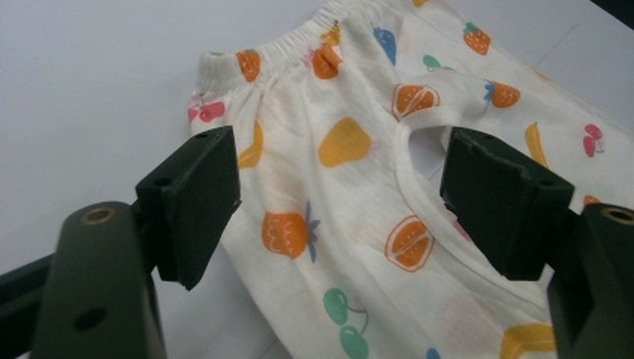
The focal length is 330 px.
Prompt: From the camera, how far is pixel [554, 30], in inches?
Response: 12.0 in.

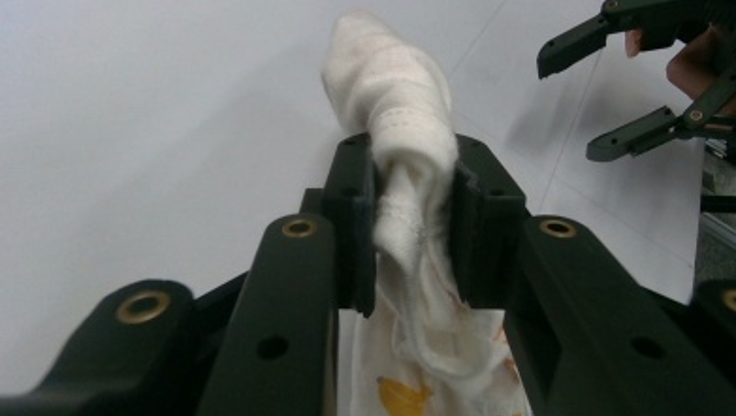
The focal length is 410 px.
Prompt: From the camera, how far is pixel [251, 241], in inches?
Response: 7.6 in.

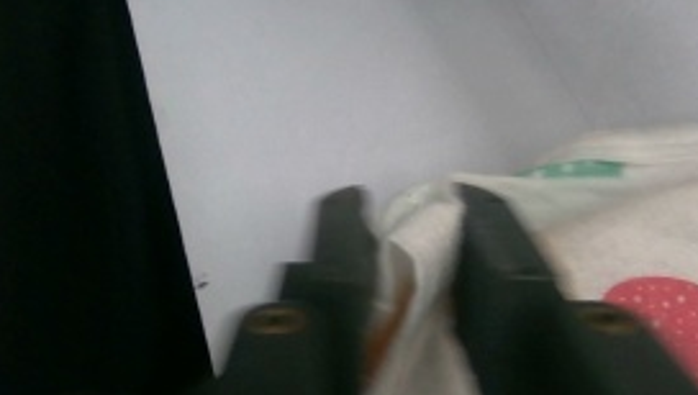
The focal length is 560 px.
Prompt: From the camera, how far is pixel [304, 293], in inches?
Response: 2.9 in.

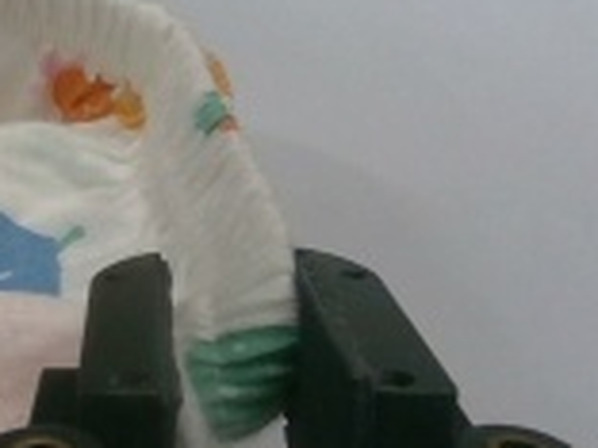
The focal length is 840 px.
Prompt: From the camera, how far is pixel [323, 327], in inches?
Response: 3.4 in.

